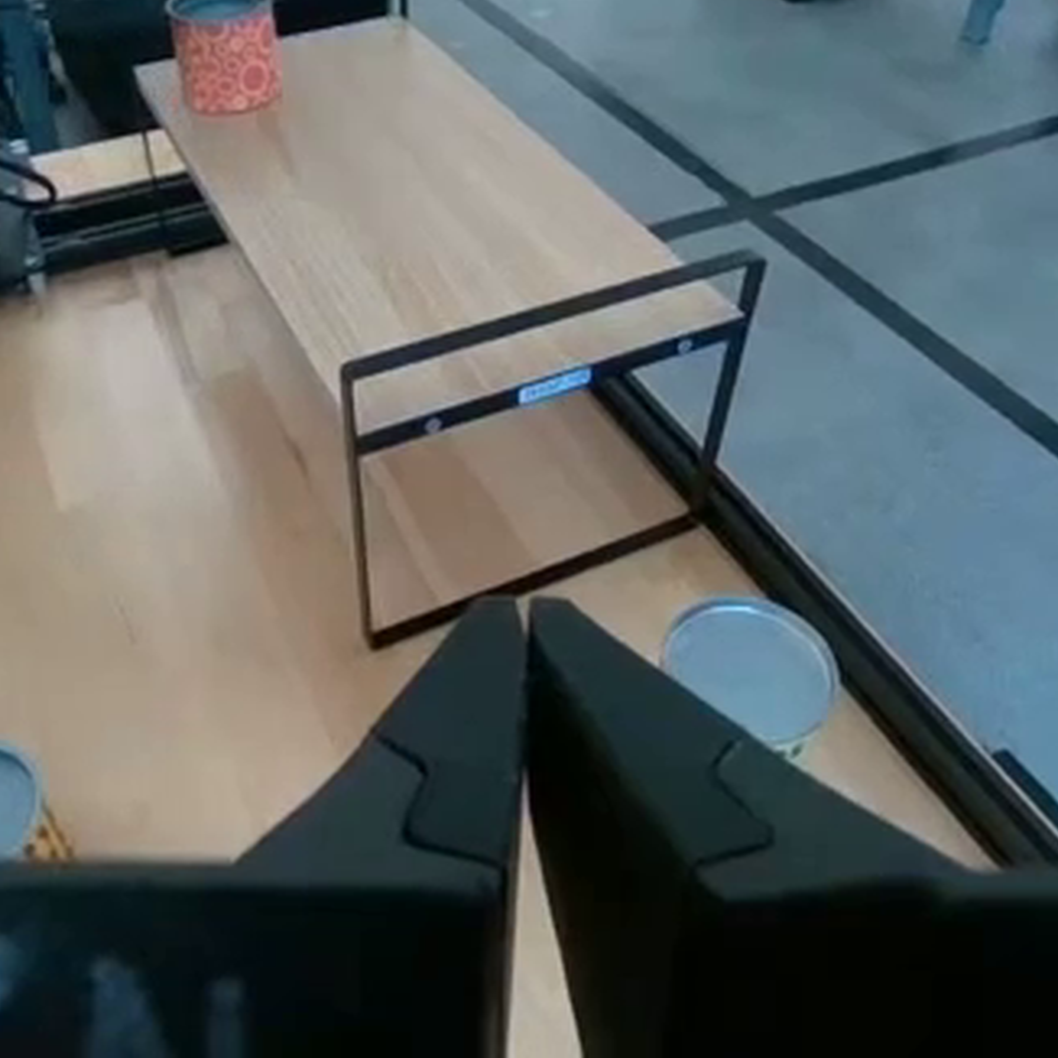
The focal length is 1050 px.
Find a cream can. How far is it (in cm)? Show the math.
Position in the image: (748, 670)
Endpoints: (684, 611), (830, 714)
Apparent size = √((830 − 684)² + (714 − 611)²) = 179 px
Physical size ≈ 6.7 cm
Depth = focal length × physical size ÷ apparent size = 1050 × 6.7 ÷ 179 = 39.3 cm
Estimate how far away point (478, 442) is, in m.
0.64
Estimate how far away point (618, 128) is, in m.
2.78
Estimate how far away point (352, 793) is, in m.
0.06
